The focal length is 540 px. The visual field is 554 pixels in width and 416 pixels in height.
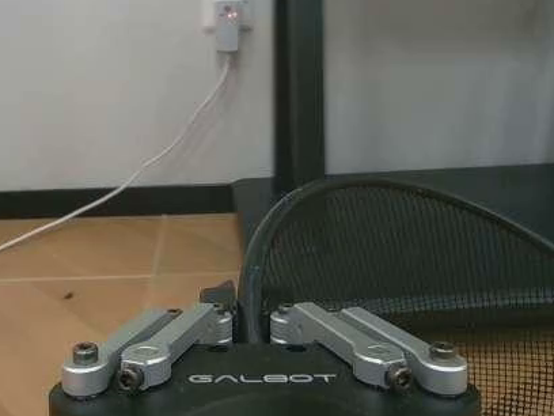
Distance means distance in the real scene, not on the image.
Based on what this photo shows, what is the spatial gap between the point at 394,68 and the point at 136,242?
55.9 centimetres

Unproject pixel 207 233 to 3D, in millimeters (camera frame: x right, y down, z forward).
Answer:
(-129, 46, 968)

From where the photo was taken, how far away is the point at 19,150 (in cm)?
96.1

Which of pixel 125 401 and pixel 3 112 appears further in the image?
pixel 3 112

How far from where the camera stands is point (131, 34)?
35.61 inches

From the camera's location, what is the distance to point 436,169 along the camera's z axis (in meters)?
1.03

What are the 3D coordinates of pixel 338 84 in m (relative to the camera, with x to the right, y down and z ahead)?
(0.110, -0.224, 0.984)

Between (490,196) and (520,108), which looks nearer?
(490,196)

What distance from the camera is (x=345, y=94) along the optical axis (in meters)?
0.99

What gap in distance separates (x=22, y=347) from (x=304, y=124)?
0.46 metres

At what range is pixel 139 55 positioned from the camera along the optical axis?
36.21 inches

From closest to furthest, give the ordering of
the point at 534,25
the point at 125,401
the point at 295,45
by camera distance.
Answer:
1. the point at 125,401
2. the point at 295,45
3. the point at 534,25

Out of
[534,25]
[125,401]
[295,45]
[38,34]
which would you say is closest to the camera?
[125,401]

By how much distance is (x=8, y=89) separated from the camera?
91.5 centimetres

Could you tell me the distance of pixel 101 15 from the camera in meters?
0.89

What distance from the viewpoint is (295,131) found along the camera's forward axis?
2.266ft

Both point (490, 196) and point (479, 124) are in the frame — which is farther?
point (479, 124)

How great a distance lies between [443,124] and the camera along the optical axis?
1.03 m

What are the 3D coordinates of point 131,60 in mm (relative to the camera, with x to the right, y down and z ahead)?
(-262, -263, 921)

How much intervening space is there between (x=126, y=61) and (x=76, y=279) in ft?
1.28

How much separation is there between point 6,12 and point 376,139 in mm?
708

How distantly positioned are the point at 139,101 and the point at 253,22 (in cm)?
24.9

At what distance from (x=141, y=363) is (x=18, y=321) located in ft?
2.24
